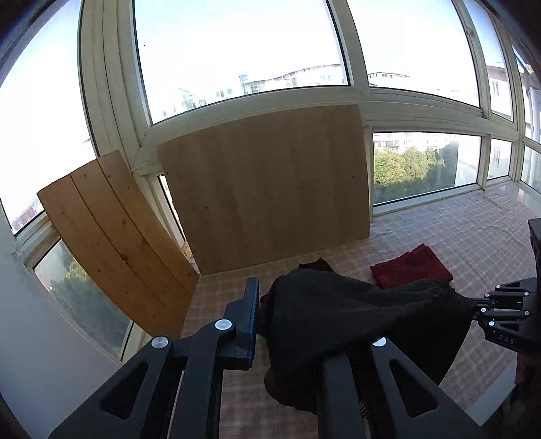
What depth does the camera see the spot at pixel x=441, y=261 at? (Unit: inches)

Close to 17.3 in.

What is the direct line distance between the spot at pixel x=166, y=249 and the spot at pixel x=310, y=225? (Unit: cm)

Close to 40.0 cm.

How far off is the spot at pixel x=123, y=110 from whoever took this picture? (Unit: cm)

I'd estimate 41.0 cm.

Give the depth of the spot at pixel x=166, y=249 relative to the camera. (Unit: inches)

Approximately 19.7 in.

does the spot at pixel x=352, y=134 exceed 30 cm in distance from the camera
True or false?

True.

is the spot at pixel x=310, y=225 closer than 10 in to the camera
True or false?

False.

